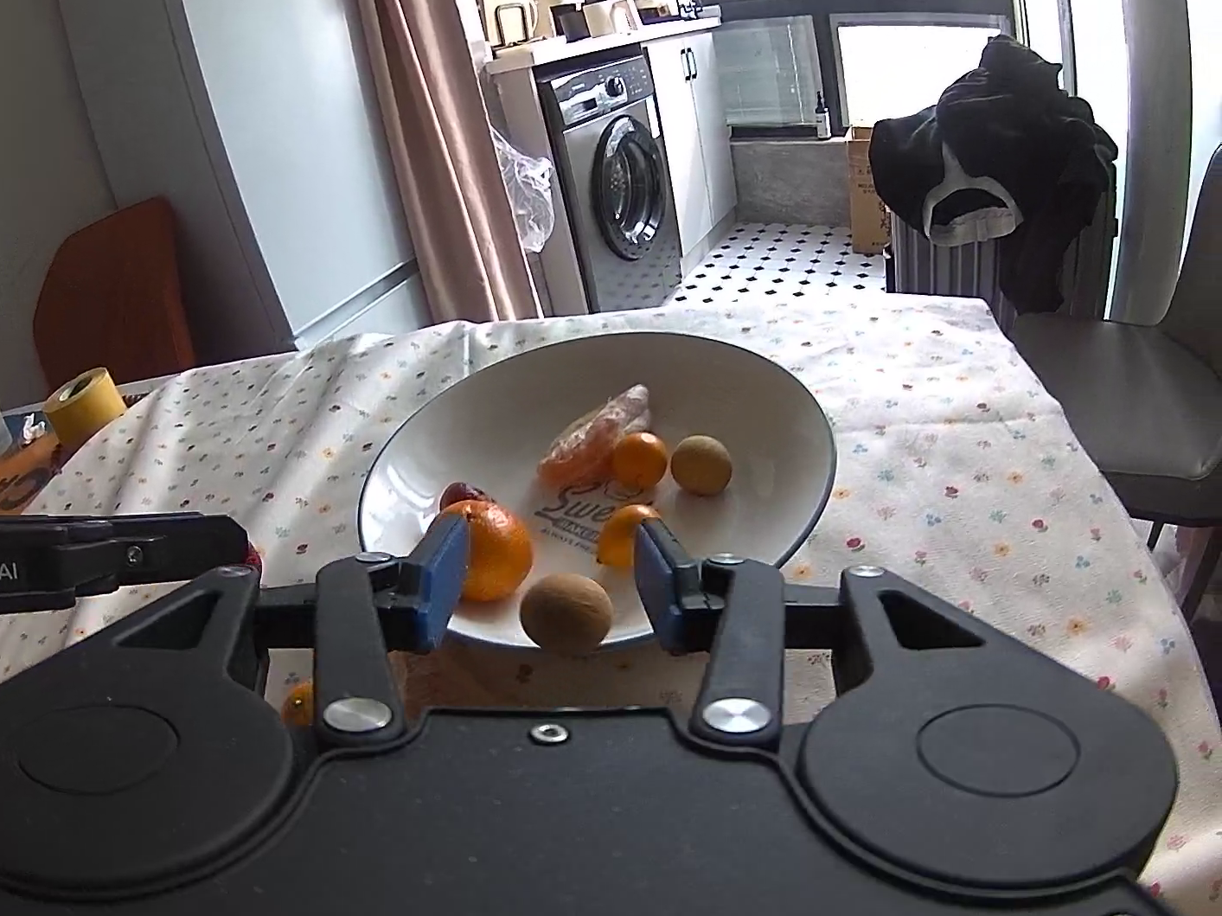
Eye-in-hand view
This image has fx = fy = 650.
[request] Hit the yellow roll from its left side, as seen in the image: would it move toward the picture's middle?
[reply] Yes
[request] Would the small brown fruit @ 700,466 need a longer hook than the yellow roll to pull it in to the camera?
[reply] No
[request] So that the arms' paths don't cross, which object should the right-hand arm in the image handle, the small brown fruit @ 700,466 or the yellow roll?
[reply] The small brown fruit
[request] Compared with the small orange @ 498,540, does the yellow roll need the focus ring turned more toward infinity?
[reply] Yes
